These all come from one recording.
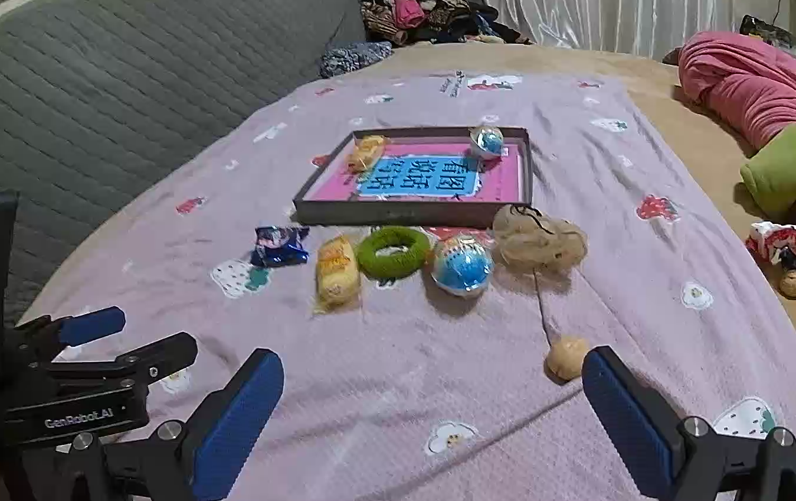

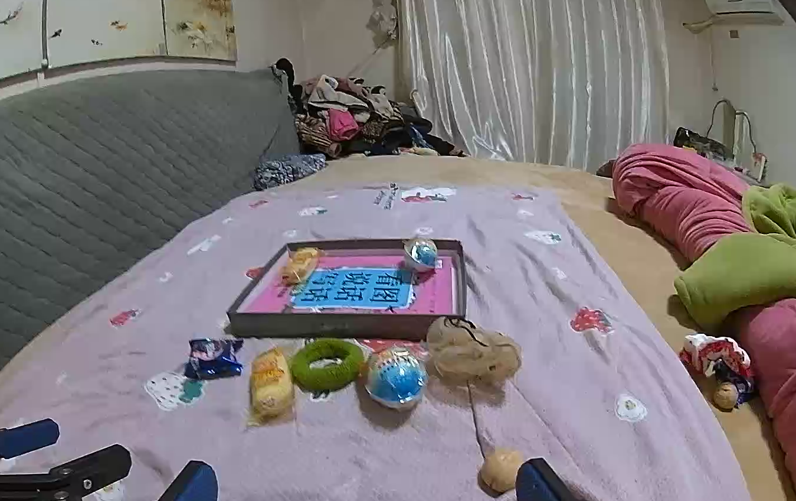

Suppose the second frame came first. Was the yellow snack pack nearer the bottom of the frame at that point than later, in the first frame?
yes
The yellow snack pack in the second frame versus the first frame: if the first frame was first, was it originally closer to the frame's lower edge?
no
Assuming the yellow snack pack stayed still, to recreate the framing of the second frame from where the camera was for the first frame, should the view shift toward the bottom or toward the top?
toward the top
